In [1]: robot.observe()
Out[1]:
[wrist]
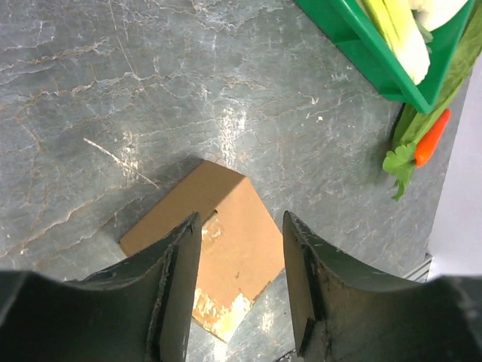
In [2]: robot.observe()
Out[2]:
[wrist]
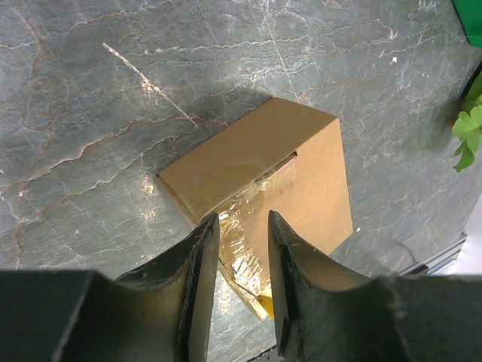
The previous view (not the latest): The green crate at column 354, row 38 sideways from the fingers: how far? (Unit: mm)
112 mm right
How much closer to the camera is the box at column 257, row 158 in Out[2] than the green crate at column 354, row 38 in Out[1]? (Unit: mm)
128 mm
